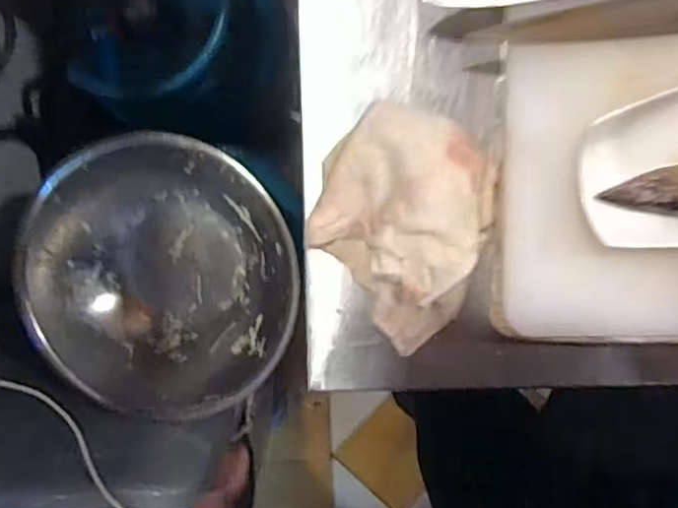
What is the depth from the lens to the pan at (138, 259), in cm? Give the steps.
Opposite edges: (11, 276), (300, 276)
True size across the view ≈ 30.6 cm
Size in pixels = 300 − 11 = 289 px
Focal length ≈ 580 px
Distance = focal length × true size / size in pixels = 580 × 30.6 / 289 = 61.4 cm
